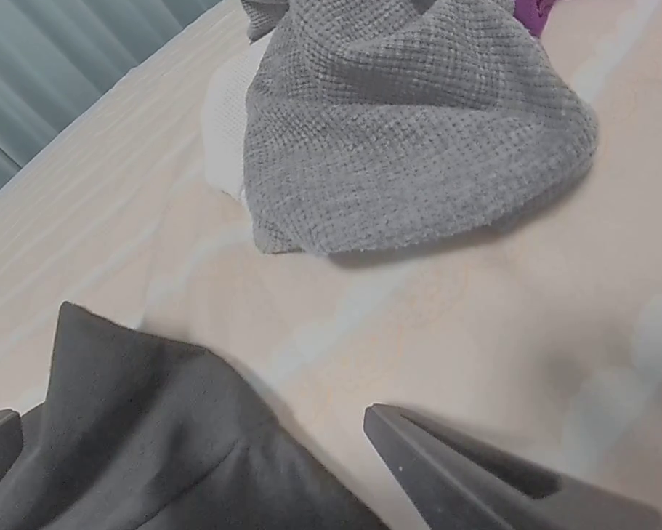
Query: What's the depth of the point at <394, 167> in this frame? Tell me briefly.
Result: From the viewpoint of this photo, the point at <394, 167> is 12.4cm away.
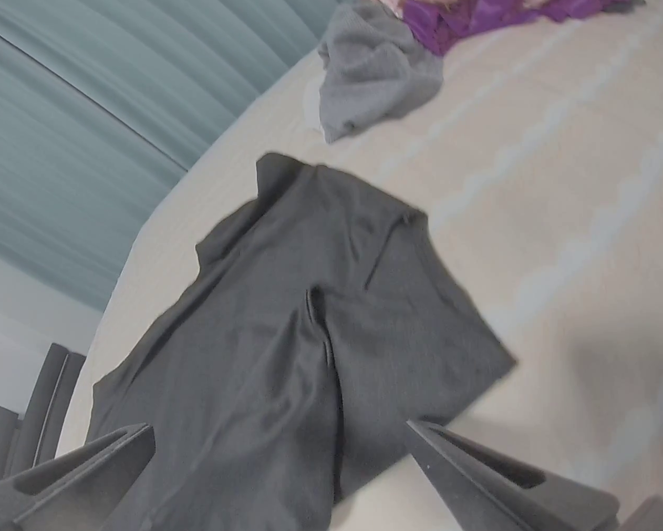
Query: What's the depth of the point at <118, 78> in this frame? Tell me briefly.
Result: From the viewpoint of this photo, the point at <118, 78> is 95.5cm away.
